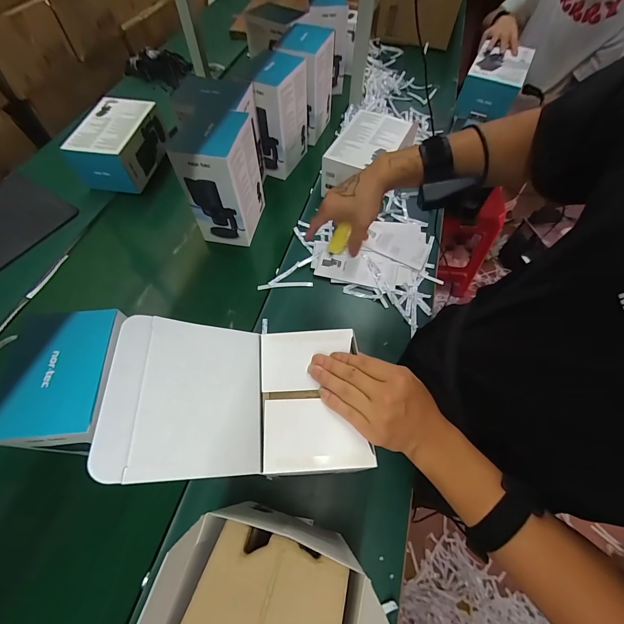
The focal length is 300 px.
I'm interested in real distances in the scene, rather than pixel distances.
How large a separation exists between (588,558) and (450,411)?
0.147m

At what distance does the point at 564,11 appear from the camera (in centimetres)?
95.7

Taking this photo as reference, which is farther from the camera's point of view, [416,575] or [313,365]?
[416,575]

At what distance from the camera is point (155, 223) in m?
1.193

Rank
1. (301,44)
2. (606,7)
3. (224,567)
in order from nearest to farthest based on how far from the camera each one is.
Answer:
1. (224,567)
2. (301,44)
3. (606,7)

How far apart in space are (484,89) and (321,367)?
97.6 cm

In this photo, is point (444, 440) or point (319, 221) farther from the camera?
point (319, 221)

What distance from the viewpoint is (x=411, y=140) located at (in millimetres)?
989

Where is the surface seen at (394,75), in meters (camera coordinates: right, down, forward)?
(0.294, -0.846, 1.085)

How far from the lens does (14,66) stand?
2.667ft

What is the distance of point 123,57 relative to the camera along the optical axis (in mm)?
1090

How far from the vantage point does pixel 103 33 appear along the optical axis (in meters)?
1.005

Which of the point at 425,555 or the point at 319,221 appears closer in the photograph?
the point at 319,221

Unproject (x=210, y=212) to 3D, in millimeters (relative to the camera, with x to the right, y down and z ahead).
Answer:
(-218, -214, 652)

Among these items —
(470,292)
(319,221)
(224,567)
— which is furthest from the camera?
(470,292)

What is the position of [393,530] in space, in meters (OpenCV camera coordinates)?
(0.125, 0.335, 0.466)

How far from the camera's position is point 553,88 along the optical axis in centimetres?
110.5

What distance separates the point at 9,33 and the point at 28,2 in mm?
104

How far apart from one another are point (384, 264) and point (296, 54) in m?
0.517

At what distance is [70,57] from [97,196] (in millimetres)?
522

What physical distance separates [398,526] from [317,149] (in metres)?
0.971

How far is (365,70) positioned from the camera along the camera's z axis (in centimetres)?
113.4

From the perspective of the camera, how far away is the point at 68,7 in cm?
88.2
